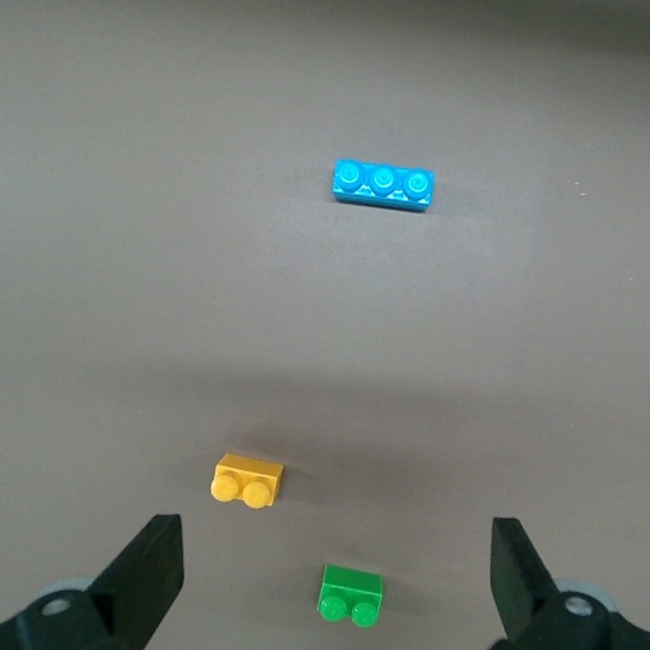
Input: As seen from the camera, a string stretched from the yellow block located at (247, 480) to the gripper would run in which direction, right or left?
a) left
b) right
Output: b
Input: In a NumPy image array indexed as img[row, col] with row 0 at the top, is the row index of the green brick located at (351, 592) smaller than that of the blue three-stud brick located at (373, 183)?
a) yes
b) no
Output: b
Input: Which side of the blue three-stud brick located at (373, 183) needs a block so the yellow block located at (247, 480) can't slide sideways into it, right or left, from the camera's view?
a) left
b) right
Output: a
